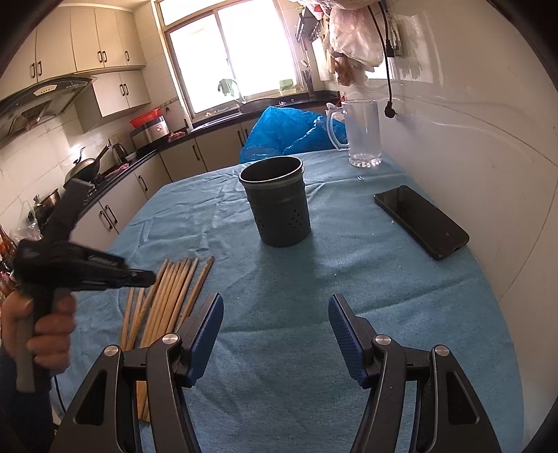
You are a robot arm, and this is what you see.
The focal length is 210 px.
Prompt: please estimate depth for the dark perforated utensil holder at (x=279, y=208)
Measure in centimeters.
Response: Roughly 25.2 cm

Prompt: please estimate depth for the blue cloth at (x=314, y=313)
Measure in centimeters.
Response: Roughly 20.4 cm

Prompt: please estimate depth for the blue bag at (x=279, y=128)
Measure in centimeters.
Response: Roughly 75.7 cm

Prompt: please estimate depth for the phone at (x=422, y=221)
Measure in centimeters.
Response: Roughly 25.0 cm

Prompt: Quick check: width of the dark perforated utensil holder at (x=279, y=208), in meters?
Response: Roughly 0.070 m

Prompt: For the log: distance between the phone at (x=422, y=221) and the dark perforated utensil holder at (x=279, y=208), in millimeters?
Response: Roughly 204 mm

